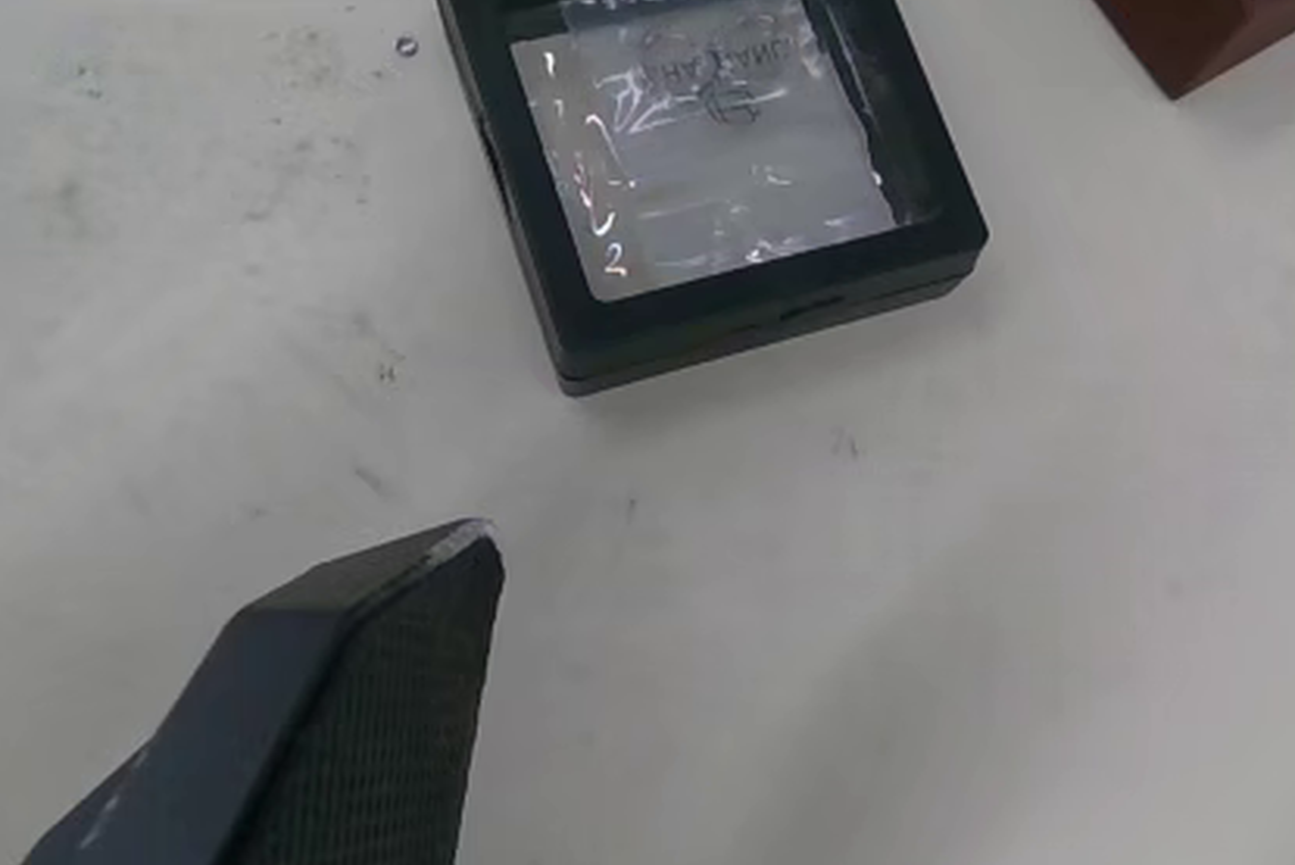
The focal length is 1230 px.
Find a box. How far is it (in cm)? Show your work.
Pixel: (700, 101)
Edges: (499, 176), (916, 57)
Span in pixels = sqrt((916 - 499)^2 + (176 - 57)^2) = 434 px
Physical span ≈ 6.8 cm
Depth = focal length * physical span / span in pixels = 1230 * 6.8 / 434 = 19.3 cm
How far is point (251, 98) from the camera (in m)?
0.181
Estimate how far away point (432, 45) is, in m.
0.191
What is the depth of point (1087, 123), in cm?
21.7
